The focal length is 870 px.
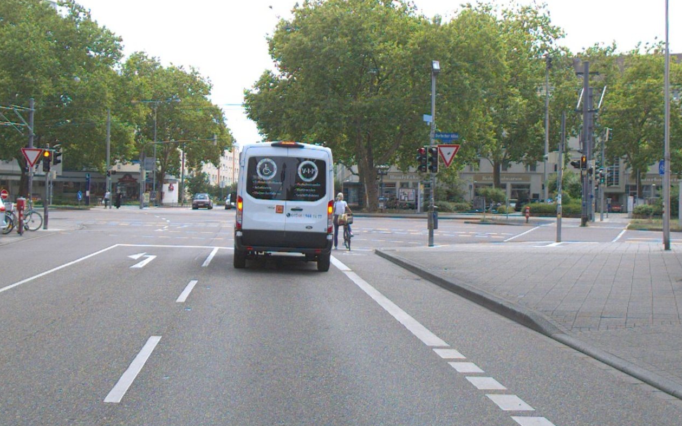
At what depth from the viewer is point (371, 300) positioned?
13207 mm

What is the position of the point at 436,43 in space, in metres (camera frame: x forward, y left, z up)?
(68.76, -7.51, 12.74)

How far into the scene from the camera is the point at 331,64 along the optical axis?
226ft

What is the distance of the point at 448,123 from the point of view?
224 ft

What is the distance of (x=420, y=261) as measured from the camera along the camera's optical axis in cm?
2024

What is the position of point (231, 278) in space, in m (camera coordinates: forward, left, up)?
(16.00, 2.00, -1.14)

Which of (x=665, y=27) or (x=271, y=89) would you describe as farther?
(x=271, y=89)

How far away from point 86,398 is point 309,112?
211 feet

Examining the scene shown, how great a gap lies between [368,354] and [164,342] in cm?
206

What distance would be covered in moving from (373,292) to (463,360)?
6.15 m

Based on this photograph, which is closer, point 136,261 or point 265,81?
point 136,261

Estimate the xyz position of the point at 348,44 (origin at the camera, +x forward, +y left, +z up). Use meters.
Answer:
(70.14, -0.58, 12.95)

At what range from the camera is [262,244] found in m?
17.4

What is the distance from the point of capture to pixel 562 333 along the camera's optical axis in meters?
10.2

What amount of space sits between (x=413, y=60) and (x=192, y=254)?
48.8 m

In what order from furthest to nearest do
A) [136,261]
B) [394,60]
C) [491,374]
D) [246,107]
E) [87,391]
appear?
[246,107] > [394,60] > [136,261] > [491,374] > [87,391]

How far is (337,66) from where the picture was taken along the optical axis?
2719 inches

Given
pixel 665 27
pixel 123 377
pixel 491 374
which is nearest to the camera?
pixel 123 377

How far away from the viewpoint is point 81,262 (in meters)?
20.2

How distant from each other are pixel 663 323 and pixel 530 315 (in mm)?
1616

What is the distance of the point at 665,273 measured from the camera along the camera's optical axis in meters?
15.9

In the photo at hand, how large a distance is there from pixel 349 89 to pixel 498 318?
213ft

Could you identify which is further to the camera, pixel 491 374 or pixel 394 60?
pixel 394 60
